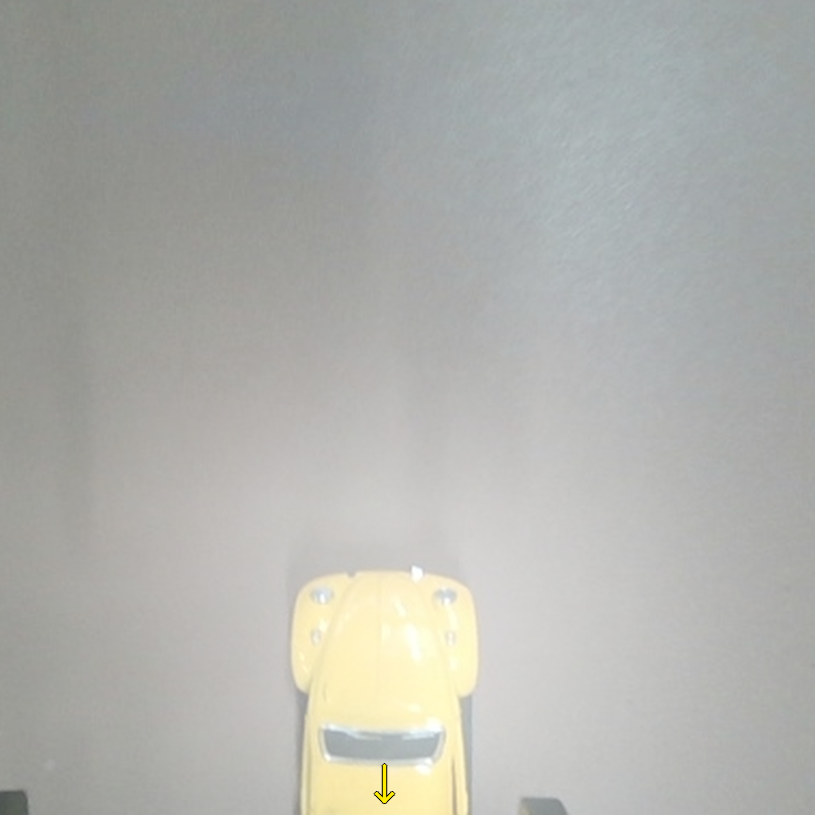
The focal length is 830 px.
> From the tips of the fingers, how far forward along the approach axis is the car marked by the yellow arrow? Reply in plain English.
I'd say 28 millimeters.
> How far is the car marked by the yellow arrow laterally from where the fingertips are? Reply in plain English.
That's 23 millimeters to the right.
